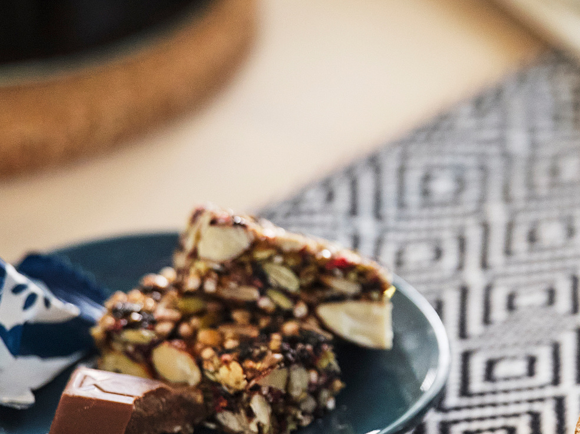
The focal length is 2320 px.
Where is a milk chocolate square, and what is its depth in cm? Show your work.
Location: (120, 412)
Endpoints: (52, 418), (202, 404)
Apparent size = sqrt((202 - 52)^2 + (418 - 404)^2) = 151 px
Real size ≈ 3.2 cm
Depth = focal length * real size / apparent size = 2320 * 3.2 / 151 = 49.2 cm
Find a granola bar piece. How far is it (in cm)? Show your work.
Location: (222, 356)
Endpoints: (105, 313), (333, 398)
Apparent size = sqrt((333 - 105)^2 + (398 - 313)^2) = 243 px
Real size ≈ 5.3 cm
Depth = focal length * real size / apparent size = 2320 * 5.3 / 243 = 50.6 cm
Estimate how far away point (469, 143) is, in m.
0.67
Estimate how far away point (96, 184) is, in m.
0.66
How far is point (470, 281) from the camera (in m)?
0.59
